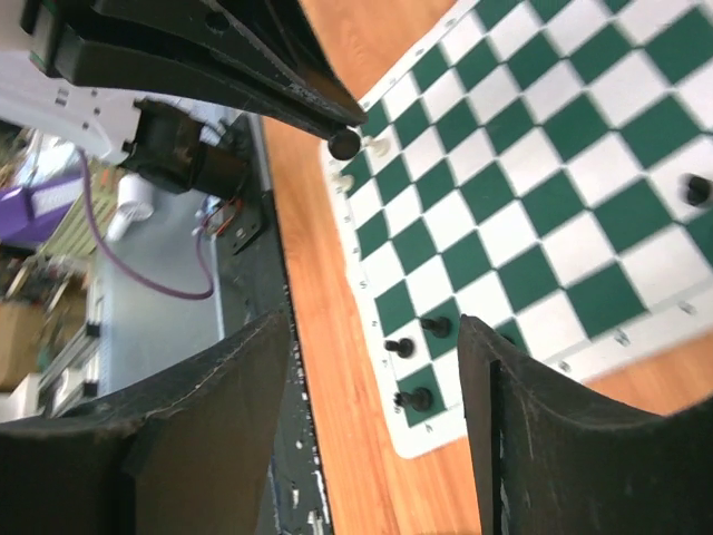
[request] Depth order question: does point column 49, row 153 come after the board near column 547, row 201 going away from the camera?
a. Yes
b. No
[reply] a
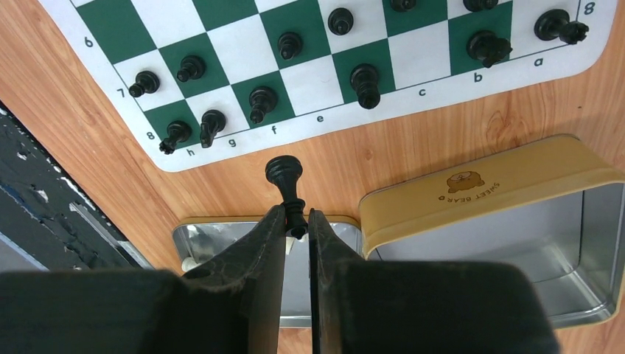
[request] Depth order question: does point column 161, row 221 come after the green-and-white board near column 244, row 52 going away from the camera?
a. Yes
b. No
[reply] a
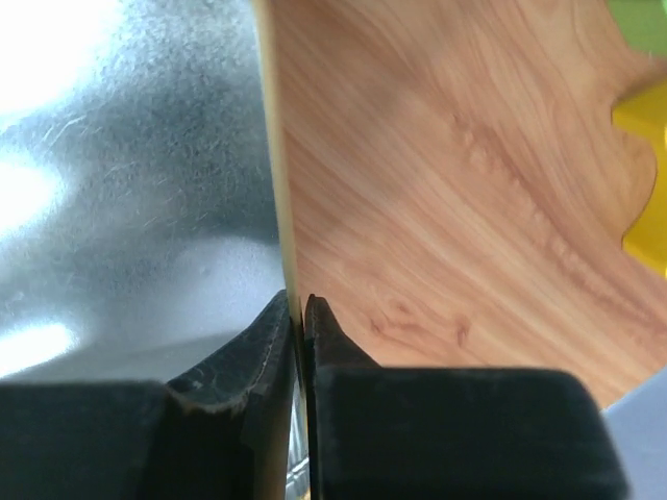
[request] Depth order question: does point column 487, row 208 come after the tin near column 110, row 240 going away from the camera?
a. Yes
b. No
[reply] a
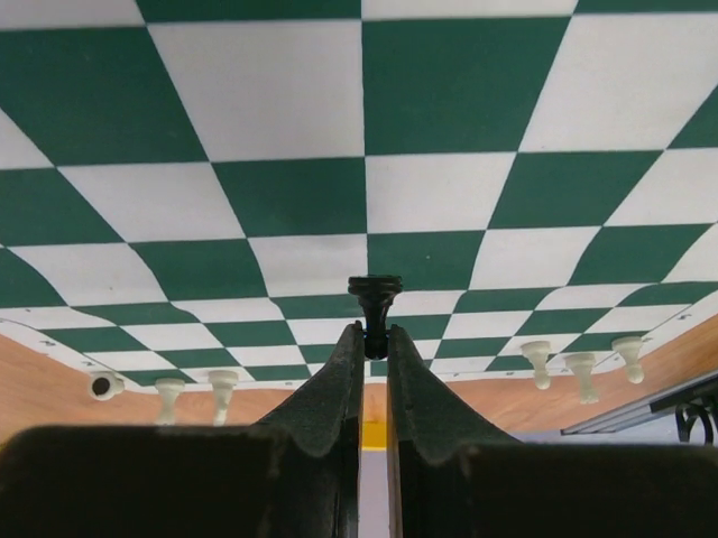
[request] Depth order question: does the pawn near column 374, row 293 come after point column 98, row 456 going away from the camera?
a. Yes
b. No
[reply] a
